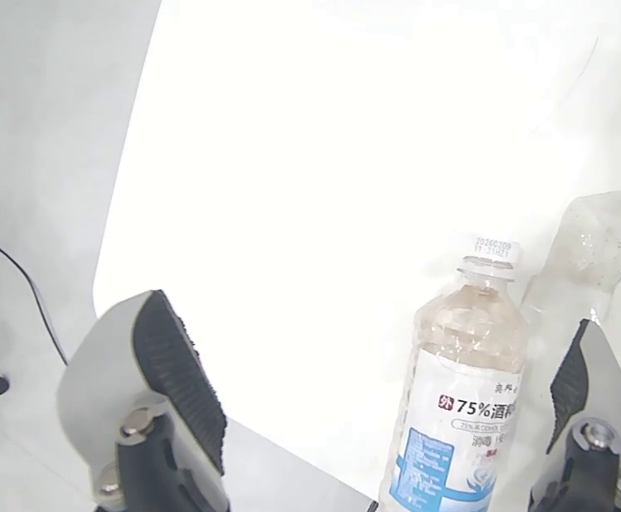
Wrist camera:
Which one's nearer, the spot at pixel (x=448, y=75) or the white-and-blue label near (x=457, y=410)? white-and-blue label near (x=457, y=410)
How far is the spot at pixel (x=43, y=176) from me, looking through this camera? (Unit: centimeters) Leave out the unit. 123.6
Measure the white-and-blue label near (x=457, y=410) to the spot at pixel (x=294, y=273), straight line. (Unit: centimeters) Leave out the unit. 14.6
